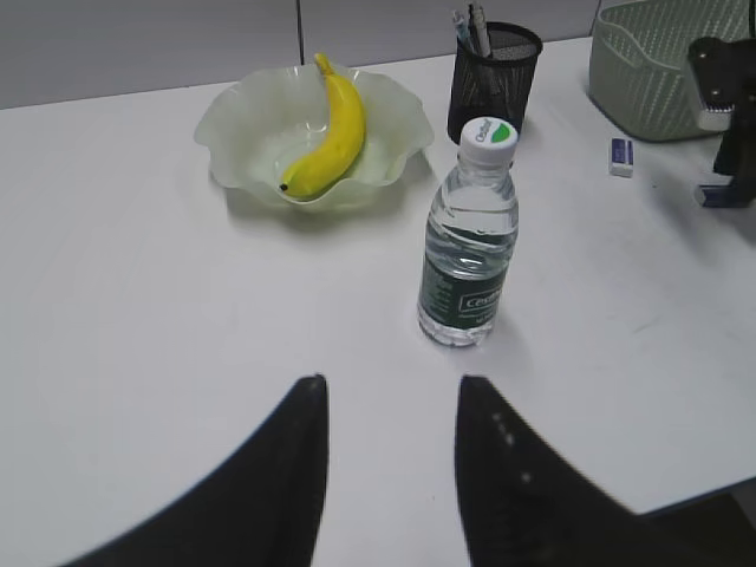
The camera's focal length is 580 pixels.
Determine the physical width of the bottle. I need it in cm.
5.6cm.

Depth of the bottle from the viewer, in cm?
36.3cm.

